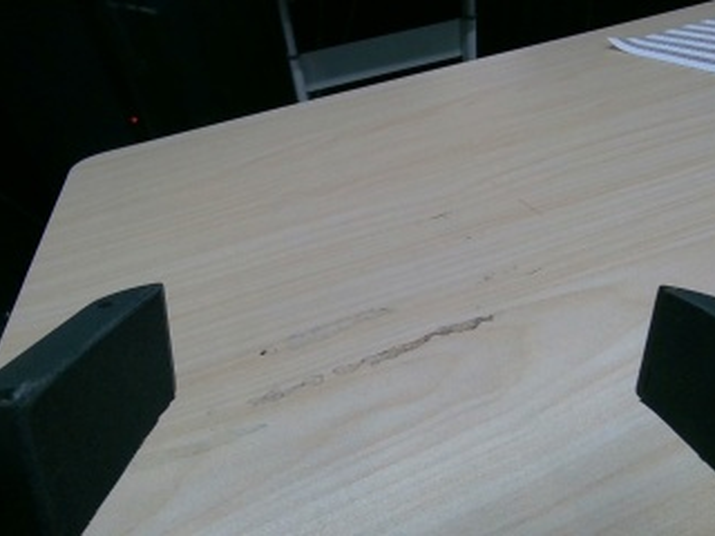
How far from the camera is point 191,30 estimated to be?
4.404 ft

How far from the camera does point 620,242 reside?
22.4 cm

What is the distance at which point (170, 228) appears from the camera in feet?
0.99

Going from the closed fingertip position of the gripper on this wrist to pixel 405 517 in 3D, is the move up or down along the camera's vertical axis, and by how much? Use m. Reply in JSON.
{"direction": "down", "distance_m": 0.065}

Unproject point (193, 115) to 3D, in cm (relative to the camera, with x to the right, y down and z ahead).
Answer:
(-48.5, -45.2, 143.5)

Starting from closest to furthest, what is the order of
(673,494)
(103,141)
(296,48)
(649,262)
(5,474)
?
(5,474) < (673,494) < (649,262) < (103,141) < (296,48)

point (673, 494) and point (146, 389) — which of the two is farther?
point (673, 494)

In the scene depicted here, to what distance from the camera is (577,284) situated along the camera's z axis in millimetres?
206

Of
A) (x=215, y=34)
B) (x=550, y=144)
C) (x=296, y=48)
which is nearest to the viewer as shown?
(x=550, y=144)

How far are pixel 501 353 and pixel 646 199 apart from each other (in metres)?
0.13

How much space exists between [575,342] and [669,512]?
2.54 inches

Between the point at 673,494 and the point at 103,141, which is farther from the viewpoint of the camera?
the point at 103,141

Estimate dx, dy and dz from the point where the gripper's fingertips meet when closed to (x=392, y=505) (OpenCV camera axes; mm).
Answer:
(0, 63, 30)

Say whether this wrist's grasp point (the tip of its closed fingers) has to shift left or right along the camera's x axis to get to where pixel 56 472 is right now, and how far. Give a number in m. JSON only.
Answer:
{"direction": "left", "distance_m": 0.048}

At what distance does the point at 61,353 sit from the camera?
0.07 m

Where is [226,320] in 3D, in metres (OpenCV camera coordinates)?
(-0.060, 0.024, 0.224)

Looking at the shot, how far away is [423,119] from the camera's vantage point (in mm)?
382

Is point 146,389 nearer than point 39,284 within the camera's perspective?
Yes

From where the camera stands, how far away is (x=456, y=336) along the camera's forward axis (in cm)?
19.4

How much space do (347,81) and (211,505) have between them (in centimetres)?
161.3

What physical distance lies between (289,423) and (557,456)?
0.293 ft

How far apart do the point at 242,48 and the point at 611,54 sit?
1.24 metres

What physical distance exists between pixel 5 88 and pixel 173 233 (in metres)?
1.09

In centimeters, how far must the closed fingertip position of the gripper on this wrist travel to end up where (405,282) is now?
11.2

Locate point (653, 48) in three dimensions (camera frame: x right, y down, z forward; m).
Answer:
(0.271, -0.201, 0.438)

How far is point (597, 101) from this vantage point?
14.10 inches

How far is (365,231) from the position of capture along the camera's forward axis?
265 millimetres
